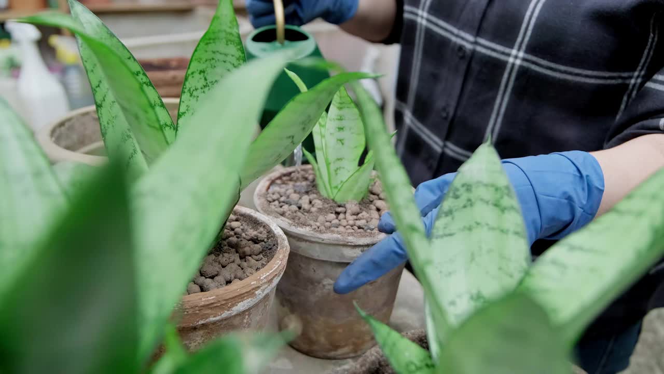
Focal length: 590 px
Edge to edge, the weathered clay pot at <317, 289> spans 15.4 centimeters.
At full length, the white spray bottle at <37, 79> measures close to 20.7 centimeters.
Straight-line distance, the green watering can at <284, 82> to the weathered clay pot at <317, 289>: 30.3 centimeters.
